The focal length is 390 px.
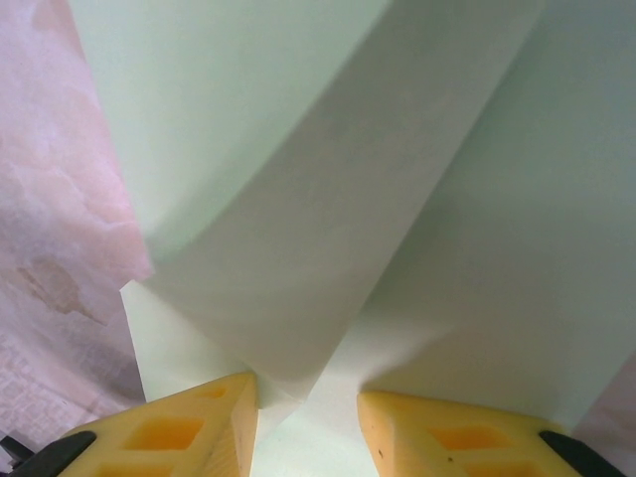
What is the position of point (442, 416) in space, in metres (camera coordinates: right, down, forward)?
(0.022, 0.031, 0.069)

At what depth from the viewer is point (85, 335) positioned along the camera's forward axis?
0.143m

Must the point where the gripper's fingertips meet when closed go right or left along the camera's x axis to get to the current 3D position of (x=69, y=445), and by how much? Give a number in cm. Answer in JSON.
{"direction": "left", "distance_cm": 3.9}

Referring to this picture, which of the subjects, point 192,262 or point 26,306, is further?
point 26,306

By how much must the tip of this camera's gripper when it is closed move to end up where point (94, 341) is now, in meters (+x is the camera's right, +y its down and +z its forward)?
(-0.082, 0.001, 0.049)

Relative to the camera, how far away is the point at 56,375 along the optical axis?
0.199 meters

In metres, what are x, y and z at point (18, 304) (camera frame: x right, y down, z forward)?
(-0.126, 0.026, 0.162)

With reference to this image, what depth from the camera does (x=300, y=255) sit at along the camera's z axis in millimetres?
68

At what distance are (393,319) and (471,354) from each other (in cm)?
1.3

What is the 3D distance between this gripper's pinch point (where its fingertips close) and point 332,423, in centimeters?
0.9

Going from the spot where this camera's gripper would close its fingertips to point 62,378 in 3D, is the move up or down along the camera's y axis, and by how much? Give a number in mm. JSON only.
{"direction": "down", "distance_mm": 33}

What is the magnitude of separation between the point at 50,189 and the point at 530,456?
115mm

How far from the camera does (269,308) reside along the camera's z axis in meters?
0.080

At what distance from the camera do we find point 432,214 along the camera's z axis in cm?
5.2

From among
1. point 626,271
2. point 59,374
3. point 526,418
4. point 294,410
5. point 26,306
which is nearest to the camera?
point 626,271

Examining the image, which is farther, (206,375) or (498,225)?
(206,375)

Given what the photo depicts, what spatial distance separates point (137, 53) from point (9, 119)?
0.050 m

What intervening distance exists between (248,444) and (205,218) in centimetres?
5.1

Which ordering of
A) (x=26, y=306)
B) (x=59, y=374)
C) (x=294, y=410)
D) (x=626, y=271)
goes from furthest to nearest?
(x=59, y=374), (x=26, y=306), (x=294, y=410), (x=626, y=271)

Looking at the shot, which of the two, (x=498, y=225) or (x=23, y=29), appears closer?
(x=498, y=225)

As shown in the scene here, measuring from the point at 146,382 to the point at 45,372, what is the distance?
110 mm

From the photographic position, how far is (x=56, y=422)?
0.264 metres

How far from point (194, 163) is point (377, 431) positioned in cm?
6.0

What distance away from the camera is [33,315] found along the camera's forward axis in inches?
6.35

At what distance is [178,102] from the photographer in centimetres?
6.2

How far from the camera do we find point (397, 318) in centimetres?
6.5

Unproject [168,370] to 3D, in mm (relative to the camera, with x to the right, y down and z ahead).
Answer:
(-47, 40, 123)
